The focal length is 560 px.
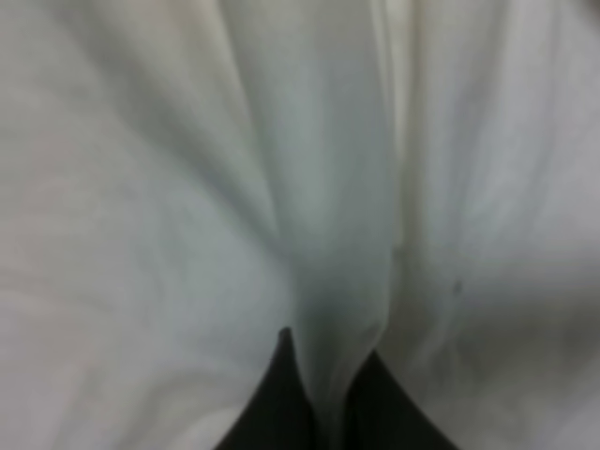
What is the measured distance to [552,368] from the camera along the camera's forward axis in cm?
10.5

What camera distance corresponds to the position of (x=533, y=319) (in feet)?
0.38

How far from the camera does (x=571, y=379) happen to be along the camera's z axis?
9.9 cm
